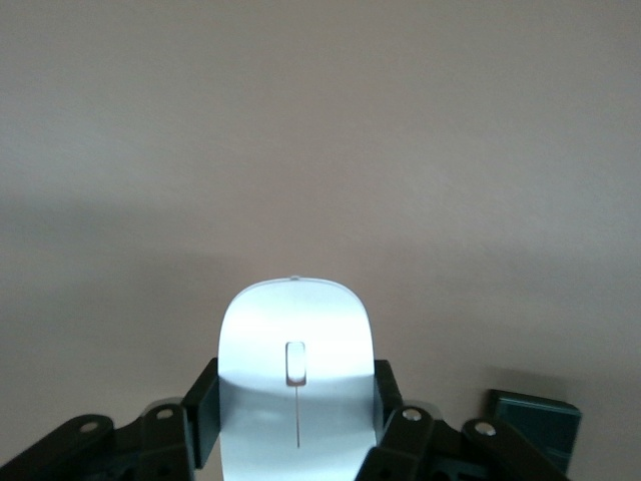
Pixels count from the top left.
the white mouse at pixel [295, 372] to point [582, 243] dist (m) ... 0.285
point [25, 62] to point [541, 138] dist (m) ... 0.389
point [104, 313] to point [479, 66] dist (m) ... 0.344
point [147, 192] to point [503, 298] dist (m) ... 0.290
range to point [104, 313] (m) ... 0.296
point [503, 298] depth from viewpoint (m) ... 0.312
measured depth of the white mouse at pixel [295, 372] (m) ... 0.136
